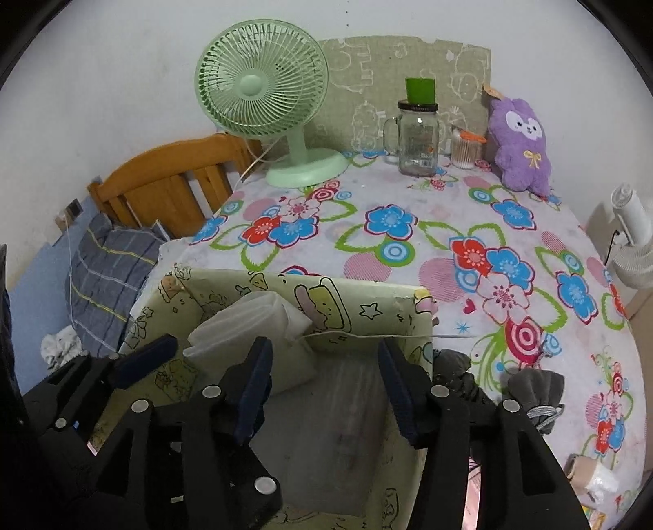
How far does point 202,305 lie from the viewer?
0.20 metres

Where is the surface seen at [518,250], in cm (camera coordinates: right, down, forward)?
(26.0, -3.9, 26.2)

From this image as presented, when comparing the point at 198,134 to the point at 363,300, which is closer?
the point at 363,300

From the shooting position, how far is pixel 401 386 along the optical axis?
0.08 m

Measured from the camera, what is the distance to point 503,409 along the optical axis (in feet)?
0.19

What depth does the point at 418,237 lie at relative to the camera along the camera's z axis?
0.30 meters

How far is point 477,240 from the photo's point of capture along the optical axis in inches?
11.26

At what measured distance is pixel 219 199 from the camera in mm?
698

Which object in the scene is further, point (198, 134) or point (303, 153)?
point (198, 134)

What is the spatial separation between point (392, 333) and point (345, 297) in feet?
0.15

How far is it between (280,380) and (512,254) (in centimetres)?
31.0

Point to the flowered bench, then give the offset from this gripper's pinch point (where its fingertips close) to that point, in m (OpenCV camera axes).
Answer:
(408, 204), offset (0.128, -0.152, 0.230)

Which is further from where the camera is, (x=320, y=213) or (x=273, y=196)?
(x=273, y=196)

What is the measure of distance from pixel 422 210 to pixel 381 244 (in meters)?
0.10

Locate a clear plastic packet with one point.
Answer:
[339,411]

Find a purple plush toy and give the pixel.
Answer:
(520, 142)

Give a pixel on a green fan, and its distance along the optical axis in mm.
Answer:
(265, 81), 266 mm

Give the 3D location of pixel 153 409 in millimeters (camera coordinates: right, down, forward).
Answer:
(-58, 45, 62)

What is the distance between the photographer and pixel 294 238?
0.34 m

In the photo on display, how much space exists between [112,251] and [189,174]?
0.44 metres

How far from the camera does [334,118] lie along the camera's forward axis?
492 mm

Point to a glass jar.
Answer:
[418, 138]
